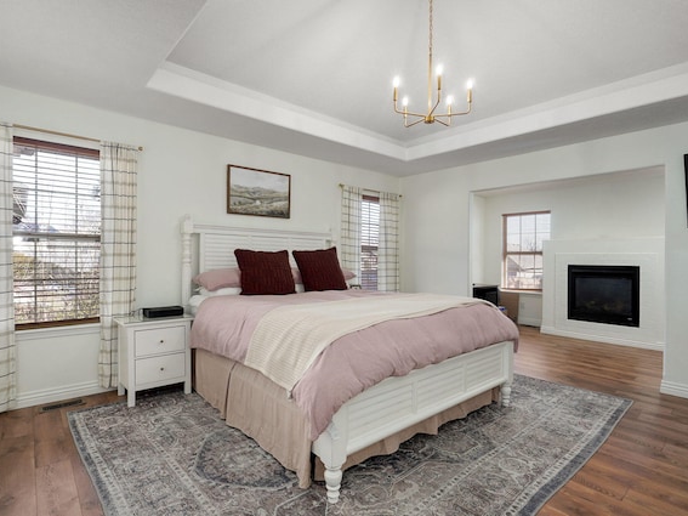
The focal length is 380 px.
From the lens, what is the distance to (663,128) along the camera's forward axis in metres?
3.47

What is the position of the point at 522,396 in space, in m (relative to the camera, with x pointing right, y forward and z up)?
(1.49, 3.16, -1.15)

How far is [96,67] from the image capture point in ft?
8.25

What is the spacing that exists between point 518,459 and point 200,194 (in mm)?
3408

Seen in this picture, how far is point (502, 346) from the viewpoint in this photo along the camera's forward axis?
9.69 feet

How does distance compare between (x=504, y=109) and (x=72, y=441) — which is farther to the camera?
(x=504, y=109)

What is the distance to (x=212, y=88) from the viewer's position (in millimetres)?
3122

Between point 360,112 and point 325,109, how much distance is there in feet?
1.17

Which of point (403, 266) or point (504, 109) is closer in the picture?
point (504, 109)

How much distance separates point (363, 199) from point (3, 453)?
426 centimetres

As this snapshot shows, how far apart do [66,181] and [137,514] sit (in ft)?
8.60

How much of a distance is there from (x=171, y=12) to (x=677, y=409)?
4.41 metres

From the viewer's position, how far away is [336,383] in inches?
68.8

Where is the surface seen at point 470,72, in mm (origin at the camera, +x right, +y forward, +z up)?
(1005, 3022, 1479)

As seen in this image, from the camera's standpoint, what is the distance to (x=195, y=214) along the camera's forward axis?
373cm

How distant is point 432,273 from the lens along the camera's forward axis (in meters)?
5.33

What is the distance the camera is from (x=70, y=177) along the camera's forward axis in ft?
10.1

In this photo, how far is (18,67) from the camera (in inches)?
99.3

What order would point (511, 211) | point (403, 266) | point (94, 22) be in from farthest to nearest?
point (511, 211)
point (403, 266)
point (94, 22)

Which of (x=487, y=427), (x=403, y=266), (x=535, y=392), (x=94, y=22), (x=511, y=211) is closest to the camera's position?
(x=94, y=22)

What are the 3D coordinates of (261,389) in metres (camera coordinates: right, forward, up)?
(-0.50, 2.28, -0.79)

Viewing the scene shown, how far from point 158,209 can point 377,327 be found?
253 cm

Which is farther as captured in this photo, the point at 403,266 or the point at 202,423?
the point at 403,266
